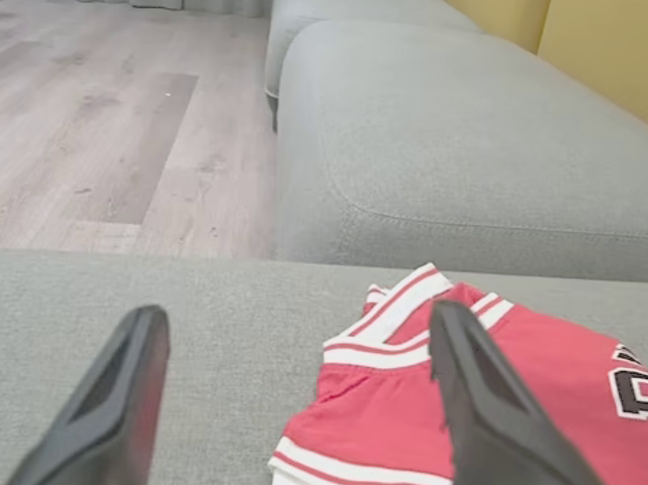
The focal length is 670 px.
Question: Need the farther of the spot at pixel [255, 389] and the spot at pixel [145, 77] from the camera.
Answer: the spot at pixel [145, 77]

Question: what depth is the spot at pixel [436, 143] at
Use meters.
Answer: around 0.81 m

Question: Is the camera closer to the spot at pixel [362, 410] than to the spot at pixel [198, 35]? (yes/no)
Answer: yes

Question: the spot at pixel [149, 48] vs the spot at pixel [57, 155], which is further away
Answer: the spot at pixel [149, 48]

